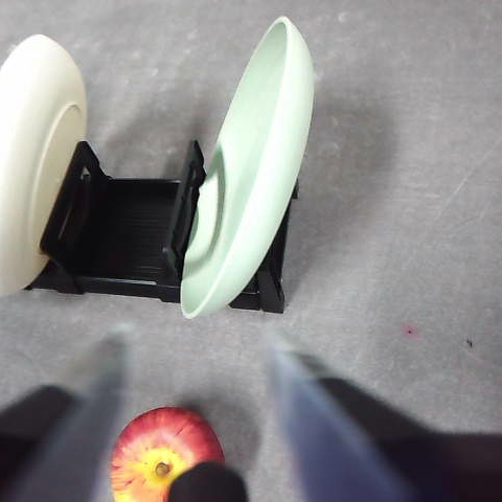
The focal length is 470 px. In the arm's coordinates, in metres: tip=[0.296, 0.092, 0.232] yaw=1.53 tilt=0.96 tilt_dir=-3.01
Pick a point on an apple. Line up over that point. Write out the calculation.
Apple: pixel (156, 451)
Spot straight below the gripper: (274, 465)
Error right in the picture ≈ -0.066 m
Error up in the picture ≈ 0.002 m
Picture right, in the arm's axes = (cos(yaw), sin(yaw)) = (cos(1.53), sin(1.53)) = (0.041, 0.999)
Picture up, in the arm's axes = (-sin(yaw), cos(yaw)) = (-0.999, 0.041)
Move = error right × picture right + error up × picture up = -0.066 × (0.041, 0.999) + 0.002 × (-0.999, 0.041) = (-0.005, -0.066) m
New position = tip + move = (0.296, 0.092) + (-0.005, -0.066) = (0.291, 0.026) m
Length of the move = √((-0.005)² + (-0.066)²) = 0.066 m
Lined up before moving (within 0.02 m)? 0.066 ≥ 0.02, so no
